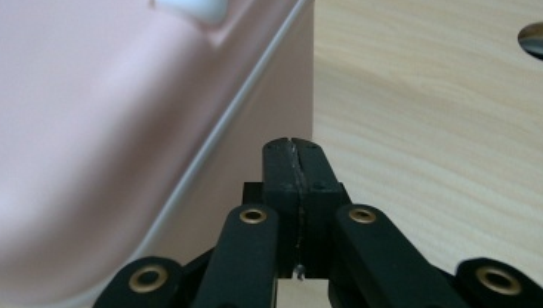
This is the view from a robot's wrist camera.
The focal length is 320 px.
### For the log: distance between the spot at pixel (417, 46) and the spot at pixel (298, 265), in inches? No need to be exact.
approximately 10 in

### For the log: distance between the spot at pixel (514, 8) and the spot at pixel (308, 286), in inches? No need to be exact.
approximately 12 in

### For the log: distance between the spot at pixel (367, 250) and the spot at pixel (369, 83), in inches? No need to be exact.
approximately 9 in

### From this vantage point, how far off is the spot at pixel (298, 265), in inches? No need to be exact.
approximately 3 in

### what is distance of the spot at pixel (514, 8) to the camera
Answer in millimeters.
approximately 281 mm

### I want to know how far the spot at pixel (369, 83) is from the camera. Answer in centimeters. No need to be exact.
approximately 26 cm

